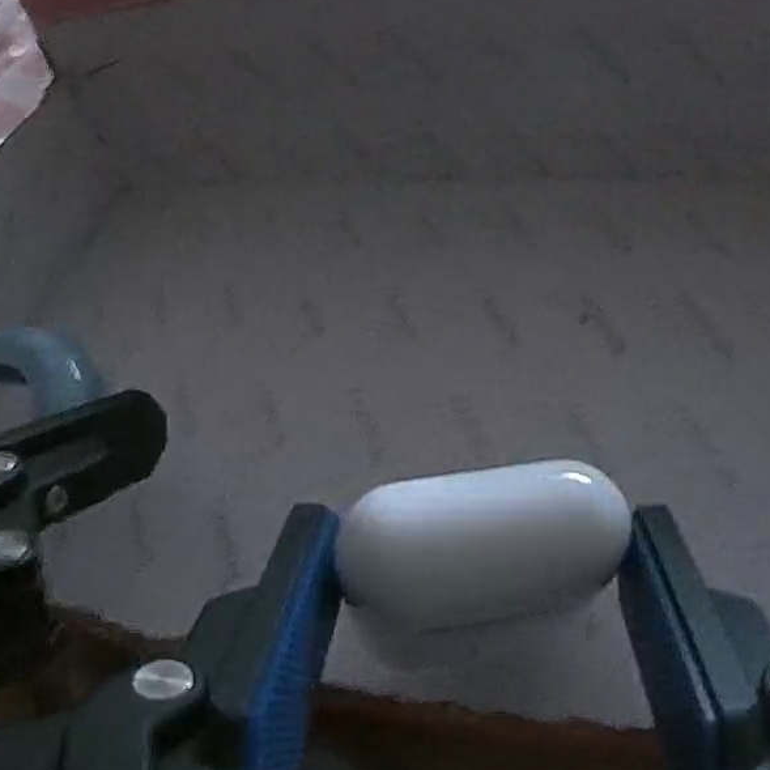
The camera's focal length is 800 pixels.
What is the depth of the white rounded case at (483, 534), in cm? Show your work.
True size ≈ 2.2 cm
Opposite edges: (474, 471), (496, 625)
Size in the image = √((496 − 474)² + (625 − 471)²) = 156 px
Depth = focal length × true size ÷ size in the image = 800 × 2.2 ÷ 156 = 11.3 cm
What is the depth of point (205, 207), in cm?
26.5
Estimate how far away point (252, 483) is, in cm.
18.6
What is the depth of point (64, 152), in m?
0.25
